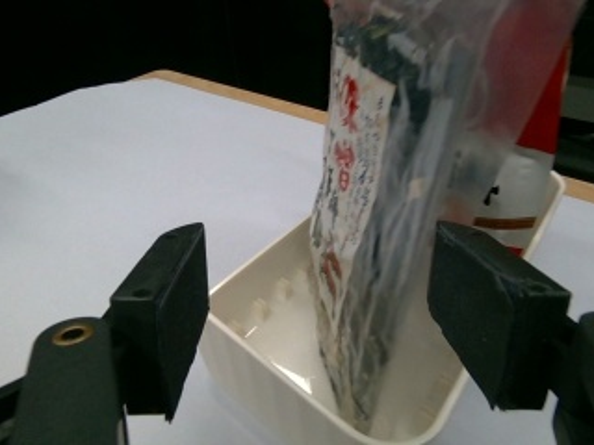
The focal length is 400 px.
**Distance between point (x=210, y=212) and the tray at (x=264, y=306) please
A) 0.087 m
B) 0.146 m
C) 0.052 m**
B

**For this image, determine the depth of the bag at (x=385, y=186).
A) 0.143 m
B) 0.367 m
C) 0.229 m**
A

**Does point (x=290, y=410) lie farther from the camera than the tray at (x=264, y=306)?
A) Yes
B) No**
B

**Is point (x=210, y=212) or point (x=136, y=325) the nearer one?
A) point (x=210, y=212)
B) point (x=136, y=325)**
B

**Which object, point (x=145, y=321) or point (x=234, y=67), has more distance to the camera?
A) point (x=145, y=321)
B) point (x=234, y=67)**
B

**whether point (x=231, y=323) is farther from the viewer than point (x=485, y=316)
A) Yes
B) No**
A

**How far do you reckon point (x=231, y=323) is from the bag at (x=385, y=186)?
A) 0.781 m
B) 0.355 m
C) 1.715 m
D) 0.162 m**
D

